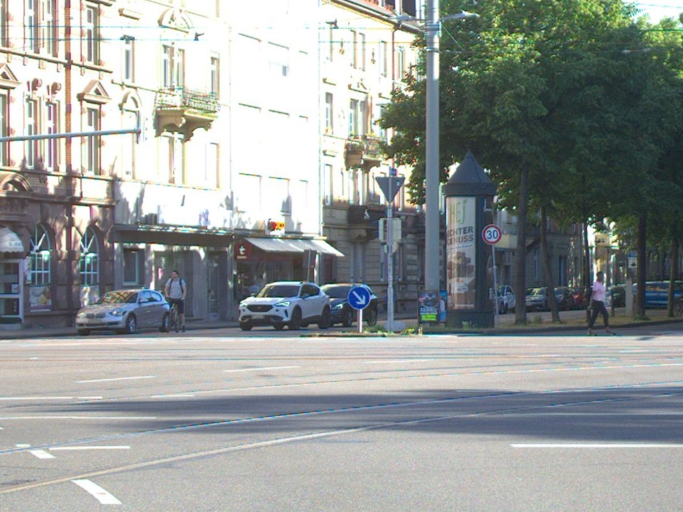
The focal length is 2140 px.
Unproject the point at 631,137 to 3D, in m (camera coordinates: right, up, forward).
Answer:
(9.34, 3.81, 68.59)

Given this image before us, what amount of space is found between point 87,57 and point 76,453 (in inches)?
2317

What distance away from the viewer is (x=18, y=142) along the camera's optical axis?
70.2 m

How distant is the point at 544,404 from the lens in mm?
21505

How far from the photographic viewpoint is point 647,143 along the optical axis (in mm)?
68816

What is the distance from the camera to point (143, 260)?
77.7 meters

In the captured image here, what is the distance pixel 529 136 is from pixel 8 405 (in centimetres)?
4690

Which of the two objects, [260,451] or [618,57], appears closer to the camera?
[260,451]

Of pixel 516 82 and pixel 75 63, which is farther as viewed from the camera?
pixel 75 63

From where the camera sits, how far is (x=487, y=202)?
6492cm

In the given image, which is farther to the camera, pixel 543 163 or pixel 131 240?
pixel 131 240

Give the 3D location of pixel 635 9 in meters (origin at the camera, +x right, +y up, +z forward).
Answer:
(9.56, 7.98, 69.39)

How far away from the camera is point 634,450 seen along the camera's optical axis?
54.7 feet

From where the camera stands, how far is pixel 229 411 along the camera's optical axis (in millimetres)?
20453

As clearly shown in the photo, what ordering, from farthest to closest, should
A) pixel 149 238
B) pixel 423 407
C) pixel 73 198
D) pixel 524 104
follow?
pixel 149 238, pixel 73 198, pixel 524 104, pixel 423 407

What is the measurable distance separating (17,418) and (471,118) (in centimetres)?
5022

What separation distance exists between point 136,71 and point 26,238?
35.8ft

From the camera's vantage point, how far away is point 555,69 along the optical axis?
6859cm

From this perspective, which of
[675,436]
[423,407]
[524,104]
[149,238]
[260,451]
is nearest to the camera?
[260,451]

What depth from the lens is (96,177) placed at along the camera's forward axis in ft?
244

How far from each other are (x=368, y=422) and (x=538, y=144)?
49249mm

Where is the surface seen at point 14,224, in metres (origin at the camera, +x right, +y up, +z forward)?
(-10.50, 1.00, 69.05)

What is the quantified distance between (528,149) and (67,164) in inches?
614
